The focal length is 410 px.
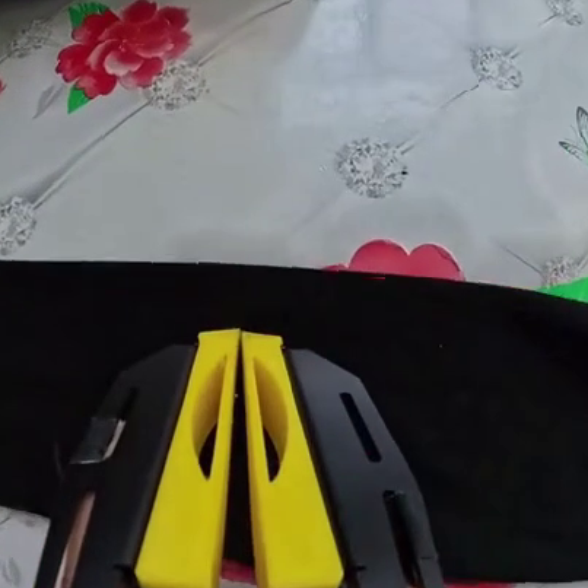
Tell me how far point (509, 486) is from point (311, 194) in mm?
185

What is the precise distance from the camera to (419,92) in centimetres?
22.8

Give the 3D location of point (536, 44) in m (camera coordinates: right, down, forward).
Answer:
(0.180, -0.184, 0.246)

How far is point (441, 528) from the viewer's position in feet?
0.592

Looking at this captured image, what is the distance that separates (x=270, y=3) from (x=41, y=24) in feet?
0.534

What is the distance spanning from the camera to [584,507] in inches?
7.30

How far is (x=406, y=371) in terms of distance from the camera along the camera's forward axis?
19.3cm

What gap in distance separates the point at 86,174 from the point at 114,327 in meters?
0.090

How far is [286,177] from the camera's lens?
212 millimetres

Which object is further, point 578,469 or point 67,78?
point 67,78

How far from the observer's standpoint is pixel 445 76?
0.232 meters

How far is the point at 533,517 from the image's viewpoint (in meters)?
0.183

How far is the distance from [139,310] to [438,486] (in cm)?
17.3

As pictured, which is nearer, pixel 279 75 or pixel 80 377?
pixel 80 377

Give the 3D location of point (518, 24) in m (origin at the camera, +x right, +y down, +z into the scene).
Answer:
(0.171, -0.202, 0.248)

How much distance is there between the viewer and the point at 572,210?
221mm

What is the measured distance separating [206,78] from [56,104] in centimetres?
9.5

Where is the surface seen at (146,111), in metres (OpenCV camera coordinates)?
(-0.082, -0.107, 0.215)

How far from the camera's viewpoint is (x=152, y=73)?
0.220 m

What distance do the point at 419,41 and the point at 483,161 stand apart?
0.090 meters
